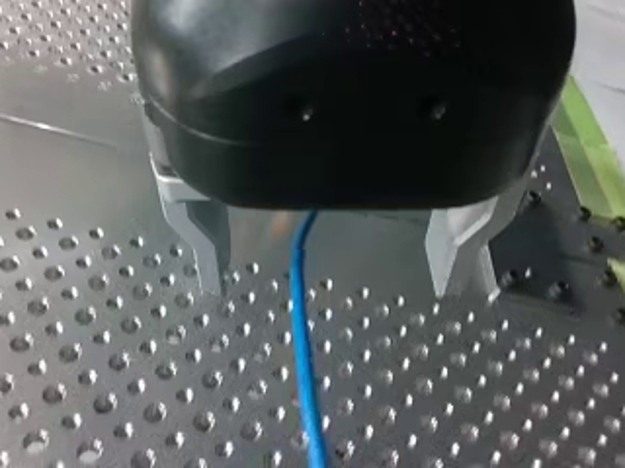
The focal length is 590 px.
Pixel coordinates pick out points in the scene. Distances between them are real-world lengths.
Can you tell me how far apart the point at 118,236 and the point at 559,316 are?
24.8cm

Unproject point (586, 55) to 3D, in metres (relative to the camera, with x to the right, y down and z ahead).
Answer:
(0.286, -0.187, 0.642)

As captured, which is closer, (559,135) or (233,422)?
(233,422)

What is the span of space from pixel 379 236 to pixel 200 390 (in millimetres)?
148

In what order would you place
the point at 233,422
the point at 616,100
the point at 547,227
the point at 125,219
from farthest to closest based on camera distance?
1. the point at 616,100
2. the point at 547,227
3. the point at 125,219
4. the point at 233,422

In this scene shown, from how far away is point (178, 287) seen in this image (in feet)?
0.929

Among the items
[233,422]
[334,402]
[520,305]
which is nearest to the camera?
[233,422]

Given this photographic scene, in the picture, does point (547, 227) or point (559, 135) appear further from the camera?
point (559, 135)

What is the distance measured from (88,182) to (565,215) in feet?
1.019

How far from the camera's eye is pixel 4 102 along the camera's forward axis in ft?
1.116

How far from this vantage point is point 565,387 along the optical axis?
1.029ft

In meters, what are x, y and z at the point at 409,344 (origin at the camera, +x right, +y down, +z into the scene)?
(0.049, 0.056, 0.299)

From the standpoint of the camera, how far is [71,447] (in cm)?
21.8

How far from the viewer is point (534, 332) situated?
1.093 ft

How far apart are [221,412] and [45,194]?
0.148 metres

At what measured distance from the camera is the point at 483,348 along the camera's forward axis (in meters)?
0.312

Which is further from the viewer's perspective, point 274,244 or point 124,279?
point 274,244

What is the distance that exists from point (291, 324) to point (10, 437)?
5.06 inches

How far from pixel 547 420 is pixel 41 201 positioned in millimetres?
273

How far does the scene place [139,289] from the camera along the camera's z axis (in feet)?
0.910

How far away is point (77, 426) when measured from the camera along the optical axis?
0.224m

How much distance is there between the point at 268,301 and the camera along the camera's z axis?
293 millimetres

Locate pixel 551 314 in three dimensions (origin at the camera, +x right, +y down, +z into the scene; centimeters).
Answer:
(13.6, 4.6, 34.4)
